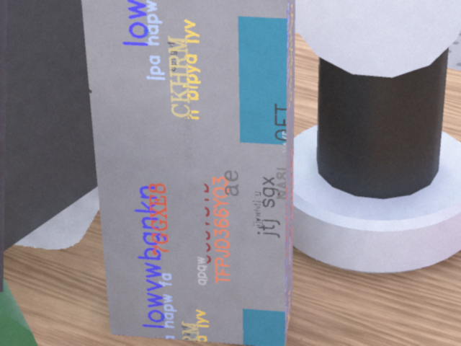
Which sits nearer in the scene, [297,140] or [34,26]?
[34,26]

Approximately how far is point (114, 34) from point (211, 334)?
6.71 inches

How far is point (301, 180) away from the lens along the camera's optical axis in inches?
28.43

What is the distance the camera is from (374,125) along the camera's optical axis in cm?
68.2

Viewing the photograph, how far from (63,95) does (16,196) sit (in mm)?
62

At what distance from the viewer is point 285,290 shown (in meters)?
0.64

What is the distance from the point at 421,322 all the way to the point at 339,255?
0.06 m

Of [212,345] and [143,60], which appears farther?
[212,345]

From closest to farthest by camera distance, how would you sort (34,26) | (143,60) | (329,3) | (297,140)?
(143,60) → (329,3) → (34,26) → (297,140)

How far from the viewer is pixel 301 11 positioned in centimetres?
64.0

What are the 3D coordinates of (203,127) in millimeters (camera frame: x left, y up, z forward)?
(12, 21, 593)

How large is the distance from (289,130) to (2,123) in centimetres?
17.9

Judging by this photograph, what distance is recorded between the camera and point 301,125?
0.84m

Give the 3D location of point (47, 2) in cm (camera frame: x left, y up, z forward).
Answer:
(9.7, 9.0, 69.4)

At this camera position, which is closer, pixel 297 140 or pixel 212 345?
pixel 212 345

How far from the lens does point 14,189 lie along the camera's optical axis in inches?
28.40

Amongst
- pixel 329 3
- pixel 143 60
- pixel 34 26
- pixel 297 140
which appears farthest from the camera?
pixel 297 140

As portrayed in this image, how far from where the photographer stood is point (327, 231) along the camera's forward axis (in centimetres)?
69.8

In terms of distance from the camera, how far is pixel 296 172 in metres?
0.73

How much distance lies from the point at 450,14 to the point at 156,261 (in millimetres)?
184

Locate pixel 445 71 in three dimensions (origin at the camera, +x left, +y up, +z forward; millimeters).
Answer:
(-113, 53, 691)

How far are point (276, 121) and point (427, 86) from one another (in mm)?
124

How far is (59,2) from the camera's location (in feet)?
2.31
